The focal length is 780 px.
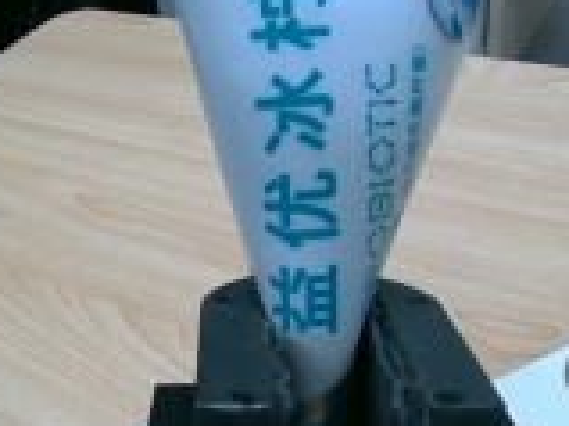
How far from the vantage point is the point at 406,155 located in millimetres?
81

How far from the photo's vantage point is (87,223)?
0.362 m

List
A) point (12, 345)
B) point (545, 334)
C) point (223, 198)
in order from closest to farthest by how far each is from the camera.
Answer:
point (545, 334)
point (12, 345)
point (223, 198)

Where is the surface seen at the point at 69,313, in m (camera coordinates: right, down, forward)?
(-0.089, 0.041, 0.315)

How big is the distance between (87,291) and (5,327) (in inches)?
1.44

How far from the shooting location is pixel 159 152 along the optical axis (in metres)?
0.403

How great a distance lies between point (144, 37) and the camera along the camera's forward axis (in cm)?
51.5

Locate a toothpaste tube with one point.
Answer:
(331,94)

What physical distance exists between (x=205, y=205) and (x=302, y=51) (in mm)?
289

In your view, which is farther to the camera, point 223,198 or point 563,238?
point 223,198

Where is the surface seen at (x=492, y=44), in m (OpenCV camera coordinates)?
(0.383, -0.308, 1.501)

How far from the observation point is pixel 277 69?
0.076 m

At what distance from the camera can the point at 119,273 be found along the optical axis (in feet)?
1.083

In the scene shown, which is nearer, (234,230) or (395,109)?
(395,109)

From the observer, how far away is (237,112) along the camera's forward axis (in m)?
0.078

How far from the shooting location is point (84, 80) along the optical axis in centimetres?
48.0

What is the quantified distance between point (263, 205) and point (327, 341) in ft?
0.060
